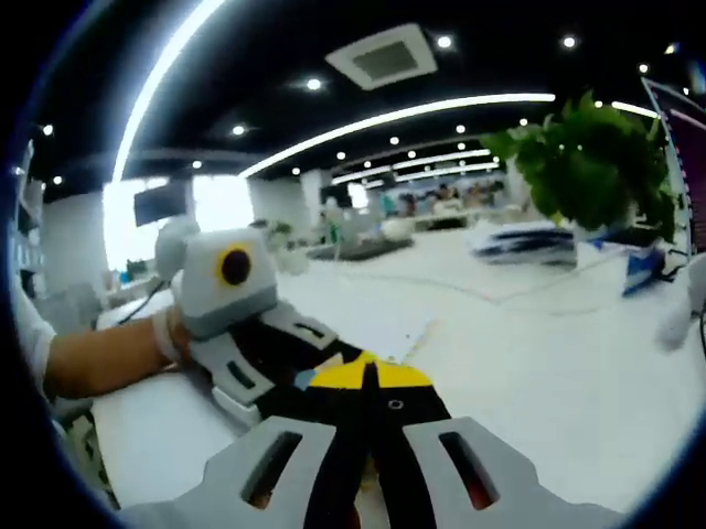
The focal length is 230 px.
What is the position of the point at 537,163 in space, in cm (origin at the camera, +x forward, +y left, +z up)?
(24.3, -24.0, 13.1)

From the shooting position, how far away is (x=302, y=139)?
4.17 metres

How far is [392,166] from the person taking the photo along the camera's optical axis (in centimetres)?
530.3

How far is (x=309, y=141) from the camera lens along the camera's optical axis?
163.67 inches

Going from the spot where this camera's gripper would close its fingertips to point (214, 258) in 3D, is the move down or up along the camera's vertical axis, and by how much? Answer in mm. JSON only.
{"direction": "up", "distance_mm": 54}

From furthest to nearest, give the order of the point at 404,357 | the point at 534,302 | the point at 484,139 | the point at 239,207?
the point at 239,207 → the point at 484,139 → the point at 534,302 → the point at 404,357

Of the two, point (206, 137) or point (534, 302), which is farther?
point (206, 137)

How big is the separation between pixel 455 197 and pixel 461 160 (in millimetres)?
1860

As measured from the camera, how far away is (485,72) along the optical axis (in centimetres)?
232.4

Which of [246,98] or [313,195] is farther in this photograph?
[313,195]

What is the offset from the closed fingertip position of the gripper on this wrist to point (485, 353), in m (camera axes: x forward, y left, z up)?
(0.032, -0.085, -0.022)

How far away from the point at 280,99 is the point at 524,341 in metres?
3.73

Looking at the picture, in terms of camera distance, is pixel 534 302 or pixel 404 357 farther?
pixel 534 302

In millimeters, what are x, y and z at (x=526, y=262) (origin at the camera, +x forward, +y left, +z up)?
(346, -285, -10)

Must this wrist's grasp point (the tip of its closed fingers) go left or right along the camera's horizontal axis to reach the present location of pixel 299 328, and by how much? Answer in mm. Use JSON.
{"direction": "left", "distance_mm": 58}

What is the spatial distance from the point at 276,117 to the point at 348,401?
13.703ft

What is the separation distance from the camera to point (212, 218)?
4.03 meters

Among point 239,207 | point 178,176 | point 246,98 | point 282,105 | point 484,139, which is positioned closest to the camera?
point 484,139

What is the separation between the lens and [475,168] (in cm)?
484.0

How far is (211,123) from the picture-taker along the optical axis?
266.3 centimetres

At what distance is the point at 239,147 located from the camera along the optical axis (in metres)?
3.83

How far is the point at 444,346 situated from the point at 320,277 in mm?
397

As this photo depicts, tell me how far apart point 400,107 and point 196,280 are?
13.968 feet

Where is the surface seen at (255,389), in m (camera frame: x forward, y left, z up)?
(0.099, 0.058, -0.070)

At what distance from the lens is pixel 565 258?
11.90 inches

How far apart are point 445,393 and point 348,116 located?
4404 mm

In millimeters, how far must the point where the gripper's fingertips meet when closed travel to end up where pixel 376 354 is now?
74
